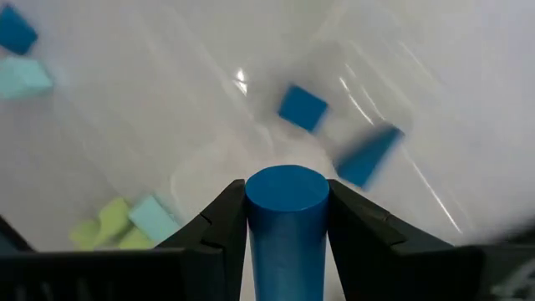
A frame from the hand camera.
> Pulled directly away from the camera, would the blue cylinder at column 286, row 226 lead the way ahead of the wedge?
no
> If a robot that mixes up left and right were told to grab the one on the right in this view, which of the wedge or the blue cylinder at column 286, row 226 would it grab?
the blue cylinder
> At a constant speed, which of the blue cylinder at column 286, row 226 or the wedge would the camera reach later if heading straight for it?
the wedge
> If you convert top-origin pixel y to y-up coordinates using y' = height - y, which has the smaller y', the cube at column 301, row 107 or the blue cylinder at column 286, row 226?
the blue cylinder
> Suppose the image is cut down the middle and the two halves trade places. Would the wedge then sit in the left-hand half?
yes
